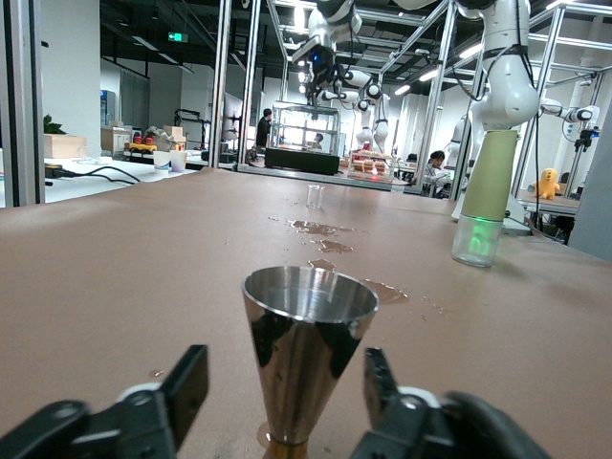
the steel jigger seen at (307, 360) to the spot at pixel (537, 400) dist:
9.6 in
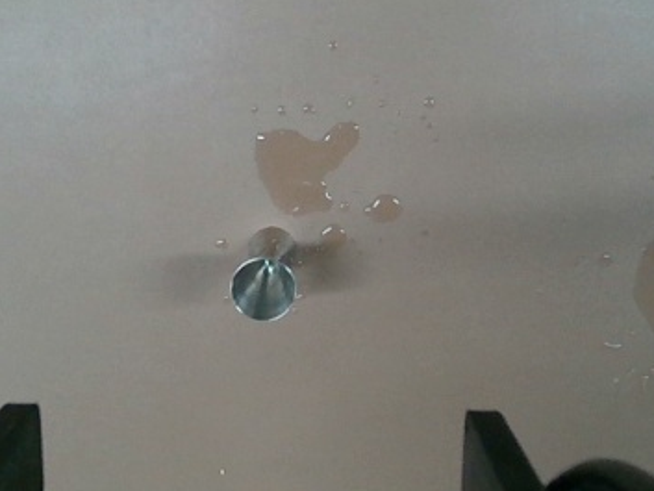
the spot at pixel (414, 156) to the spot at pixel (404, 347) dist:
6.8 in
